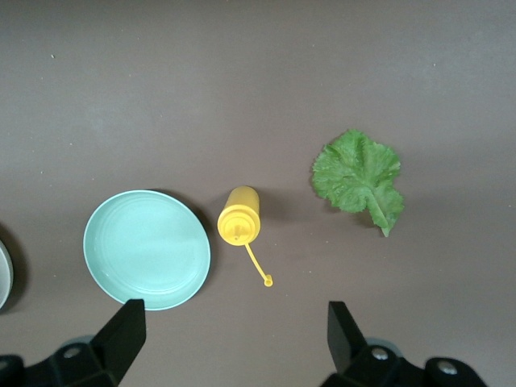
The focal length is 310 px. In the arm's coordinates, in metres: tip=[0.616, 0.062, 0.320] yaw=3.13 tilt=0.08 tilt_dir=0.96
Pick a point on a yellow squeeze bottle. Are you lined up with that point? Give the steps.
Yellow squeeze bottle: at (239, 218)
Spot straight below the gripper: (255, 218)
Error right in the picture ≈ -0.017 m
Error up in the picture ≈ 0.005 m
Picture right, in the arm's axes = (cos(yaw), sin(yaw)) = (cos(3.13), sin(3.13)) = (-1.000, 0.012)
Picture up, in the arm's axes = (-sin(yaw), cos(yaw)) = (-0.012, -1.000)
Move = error right × picture right + error up × picture up = -0.017 × (-1.000, 0.012) + 0.005 × (-0.012, -1.000) = (0.017, -0.005) m
Goal = tip + move = (0.616, 0.062) + (0.017, -0.005) = (0.633, 0.057) m
Length of the move = √(0.017² + (-0.005)²) = 0.018 m
Lined up (within 0.02 m)? 0.018 < 0.02, so yes
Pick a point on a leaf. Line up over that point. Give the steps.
Leaf: at (355, 169)
Spot straight below the gripper: (255, 218)
Error right in the picture ≈ 0.143 m
Error up in the picture ≈ 0.042 m
Picture right, in the arm's axes = (cos(yaw), sin(yaw)) = (cos(3.13), sin(3.13)) = (-1.000, 0.012)
Picture up, in the arm's axes = (-sin(yaw), cos(yaw)) = (-0.012, -1.000)
Move = error right × picture right + error up × picture up = 0.143 × (-1.000, 0.012) + 0.042 × (-0.012, -1.000) = (-0.144, -0.040) m
Goal = tip + move = (0.616, 0.062) + (-0.144, -0.040) = (0.472, 0.022) m
Length of the move = √((-0.144)² + (-0.040)²) = 0.149 m
Lined up already (within 0.02 m)? 0.149 ≥ 0.02, so no
